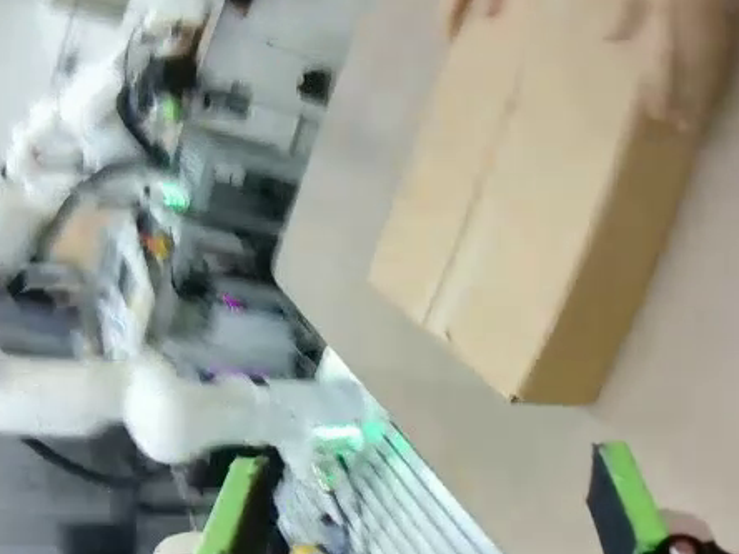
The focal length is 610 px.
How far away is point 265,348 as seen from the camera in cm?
231.3

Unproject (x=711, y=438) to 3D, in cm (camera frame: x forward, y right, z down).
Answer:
(40.4, 26.2, 12.3)

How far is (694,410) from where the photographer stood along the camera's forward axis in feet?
1.389

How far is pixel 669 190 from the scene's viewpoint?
1.446ft

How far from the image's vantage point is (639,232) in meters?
0.446

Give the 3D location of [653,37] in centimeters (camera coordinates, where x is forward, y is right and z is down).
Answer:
(37.4, 19.8, -17.1)

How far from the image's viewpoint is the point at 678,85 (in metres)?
0.380

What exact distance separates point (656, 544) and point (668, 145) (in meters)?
0.402

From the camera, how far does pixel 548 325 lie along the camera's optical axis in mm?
450

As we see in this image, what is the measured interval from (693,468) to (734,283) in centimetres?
14.8

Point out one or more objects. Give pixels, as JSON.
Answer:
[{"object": "box", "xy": [553, 213]}]

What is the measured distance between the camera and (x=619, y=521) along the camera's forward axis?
4.26 inches

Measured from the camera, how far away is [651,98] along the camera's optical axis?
15.34 inches
